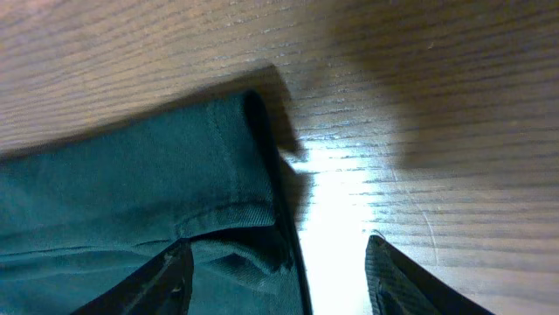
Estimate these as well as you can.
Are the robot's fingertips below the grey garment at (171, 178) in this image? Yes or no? Yes.
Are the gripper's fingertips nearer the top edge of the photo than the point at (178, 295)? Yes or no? Yes.
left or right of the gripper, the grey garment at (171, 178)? Left.
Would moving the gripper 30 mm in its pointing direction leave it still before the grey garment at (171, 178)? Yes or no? Yes.
